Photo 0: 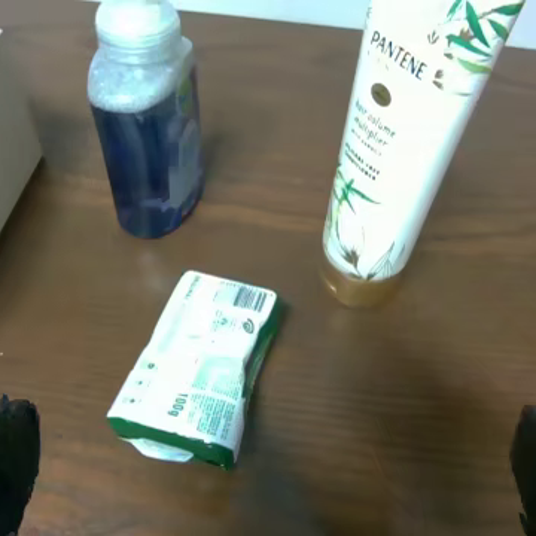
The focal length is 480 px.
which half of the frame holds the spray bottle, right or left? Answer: Left.
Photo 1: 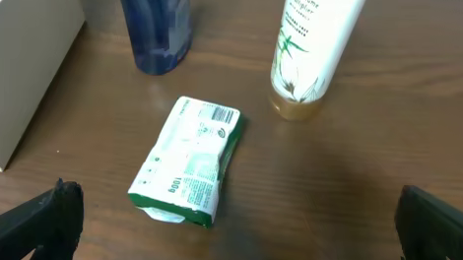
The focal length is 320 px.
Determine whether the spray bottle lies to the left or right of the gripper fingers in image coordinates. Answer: Left.
